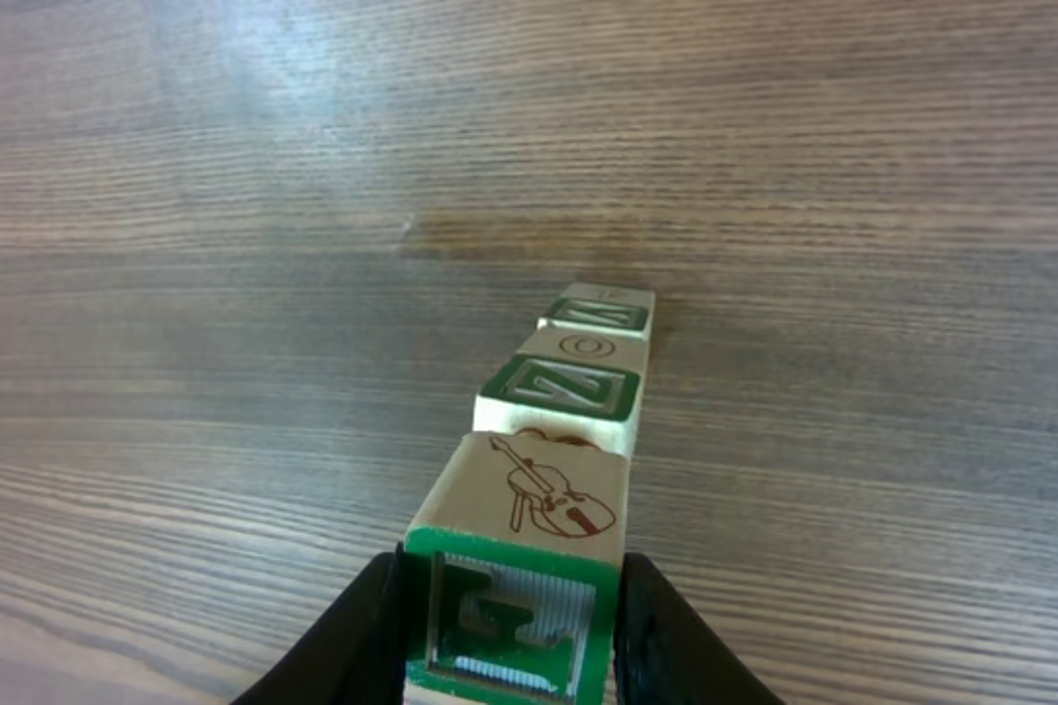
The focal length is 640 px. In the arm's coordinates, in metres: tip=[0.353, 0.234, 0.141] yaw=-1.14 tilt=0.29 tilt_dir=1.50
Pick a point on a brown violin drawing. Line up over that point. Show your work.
Brown violin drawing: at (569, 512)
Spot straight below the gripper: (511, 583)
Gap right in the picture ≈ 0.008 m
Gap up in the picture ≈ 0.011 m
Picture right, in the arm's axes = (cos(yaw), sin(yaw)) = (cos(-1.14), sin(-1.14)) = (0.418, -0.909)
Picture up, in the arm's axes = (-sin(yaw), cos(yaw)) = (0.909, 0.418)
Move = gap right * picture right + gap up * picture up = 0.008 * (0.418, -0.909) + 0.011 * (0.909, 0.418) = (0.013, -0.003) m
Target = tip + move = (0.353, 0.234) + (0.013, -0.003) = (0.366, 0.231) m
Distance to move = sqrt(0.013^2 + (-0.003)^2) = 0.013 m
Lined up to begin with (within 0.02 m)? 0.013 < 0.02, so yes
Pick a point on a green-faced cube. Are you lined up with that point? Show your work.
Green-faced cube: at (516, 527)
Spot straight below the gripper: (511, 583)
Gap right in the picture ≈ 0.002 m
Gap up in the picture ≈ 0.011 m
Picture right, in the arm's axes = (cos(yaw), sin(yaw)) = (cos(-1.14), sin(-1.14)) = (0.418, -0.909)
Picture up, in the arm's axes = (-sin(yaw), cos(yaw)) = (0.909, 0.418)
Move = gap right * picture right + gap up * picture up = 0.002 * (0.418, -0.909) + 0.011 * (0.909, 0.418) = (0.011, 0.003) m
Target = tip + move = (0.353, 0.234) + (0.011, 0.003) = (0.364, 0.237) m
Distance to move = sqrt(0.011^2 + 0.003^2) = 0.011 m
Lined up (within 0.02 m)? 0.011 < 0.02, so yes
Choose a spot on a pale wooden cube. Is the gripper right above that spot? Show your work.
Pale wooden cube: at (594, 306)
Spot straight below the gripper: (511, 583)
Gap right in the picture ≈ -0.005 m, ignoring height (the point only appears right of the landing spot because of the viewpoint)
Gap up in the picture ≈ 0.018 m
Picture right, in the arm's axes = (cos(yaw), sin(yaw)) = (cos(-1.14), sin(-1.14)) = (0.418, -0.909)
Picture up, in the arm's axes = (-sin(yaw), cos(yaw)) = (0.909, 0.418)
Move = gap right * picture right + gap up * picture up = -0.005 * (0.418, -0.909) + 0.018 * (0.909, 0.418) = (0.014, 0.012) m
Target = tip + move = (0.353, 0.234) + (0.014, 0.012) = (0.367, 0.246) m
Distance to move = sqrt(0.014^2 + 0.012^2) = 0.018 m
Lined up (within 0.02 m)? 0.018 < 0.02, so yes
